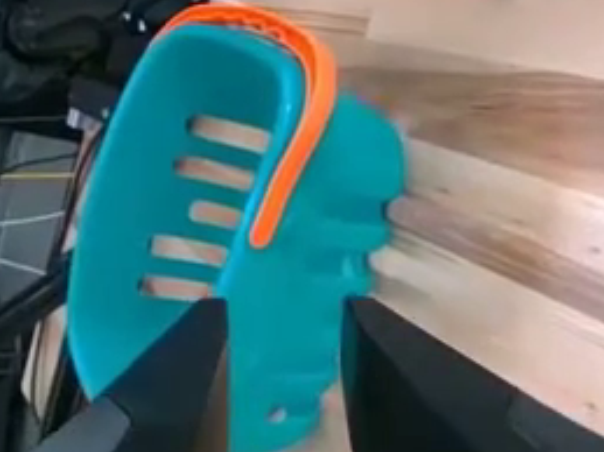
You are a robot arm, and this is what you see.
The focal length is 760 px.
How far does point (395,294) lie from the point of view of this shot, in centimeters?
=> 38.0 cm
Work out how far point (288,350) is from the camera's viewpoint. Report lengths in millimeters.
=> 355 mm
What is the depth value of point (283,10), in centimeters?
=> 48.6 cm
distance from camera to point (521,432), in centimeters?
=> 7.0 cm
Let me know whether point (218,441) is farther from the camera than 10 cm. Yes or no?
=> no
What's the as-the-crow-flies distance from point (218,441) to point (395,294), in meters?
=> 0.300 m
